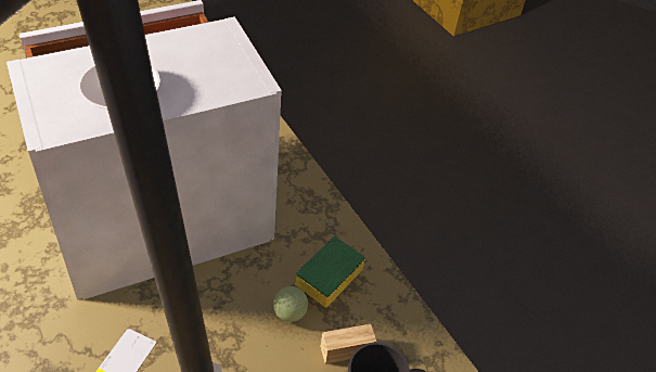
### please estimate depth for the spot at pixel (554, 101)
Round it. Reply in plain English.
The camera is 2.73 metres from the spot at pixel (554, 101).

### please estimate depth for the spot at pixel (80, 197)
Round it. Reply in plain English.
The camera is 0.95 metres from the spot at pixel (80, 197).

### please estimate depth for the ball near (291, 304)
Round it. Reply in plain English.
The camera is 1.09 metres from the ball near (291, 304).

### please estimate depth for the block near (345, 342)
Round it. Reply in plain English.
The camera is 1.06 metres from the block near (345, 342).

